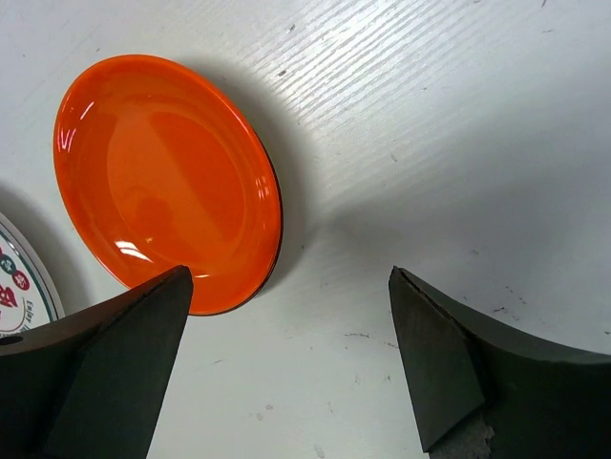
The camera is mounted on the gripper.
[request] To bring the white plate at (31, 305) to the middle of the view, should the image content be dragged right or left?
[reply] right
[request] Compared with the right side of the image, does the left side show less or more of the orange plate at (166, 179)?
[reply] more
